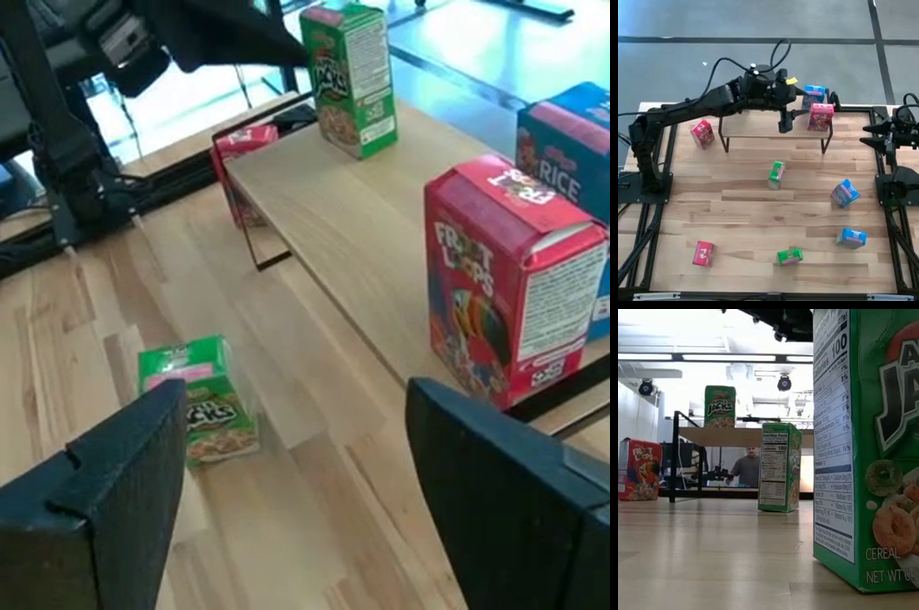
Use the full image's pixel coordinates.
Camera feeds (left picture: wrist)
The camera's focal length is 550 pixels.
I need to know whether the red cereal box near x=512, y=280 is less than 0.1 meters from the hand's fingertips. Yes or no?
No.

